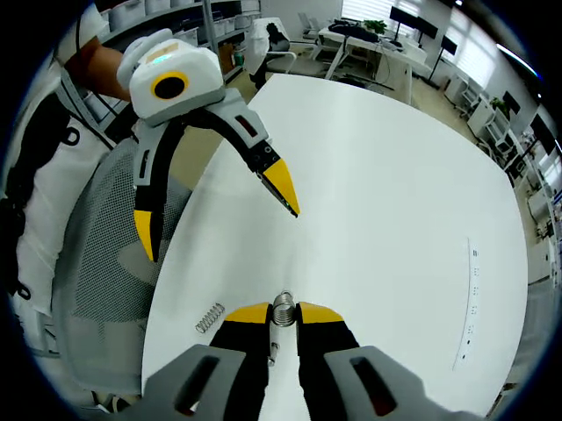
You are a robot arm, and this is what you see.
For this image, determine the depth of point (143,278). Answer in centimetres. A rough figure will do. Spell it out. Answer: Twenty-five centimetres
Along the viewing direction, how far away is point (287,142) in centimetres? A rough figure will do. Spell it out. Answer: Thirty-four centimetres
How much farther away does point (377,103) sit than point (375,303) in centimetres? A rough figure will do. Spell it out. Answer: Twenty centimetres
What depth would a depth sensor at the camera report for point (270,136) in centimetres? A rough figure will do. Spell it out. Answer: Thirty-five centimetres
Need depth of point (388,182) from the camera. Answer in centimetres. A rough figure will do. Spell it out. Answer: Thirty-one centimetres
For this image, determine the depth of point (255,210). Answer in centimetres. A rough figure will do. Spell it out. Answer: Twenty-eight centimetres
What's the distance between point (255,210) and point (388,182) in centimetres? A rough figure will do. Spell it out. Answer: Twenty-five centimetres
